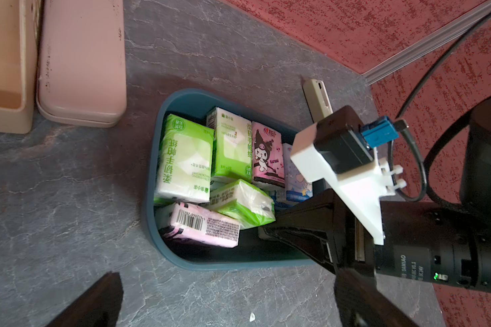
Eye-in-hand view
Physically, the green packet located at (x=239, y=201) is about 2.5 inches in length.
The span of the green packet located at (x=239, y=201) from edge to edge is 1.4 inches.
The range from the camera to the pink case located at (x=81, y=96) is 8.0 inches.
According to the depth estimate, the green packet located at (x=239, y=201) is 8.3 inches from the camera.
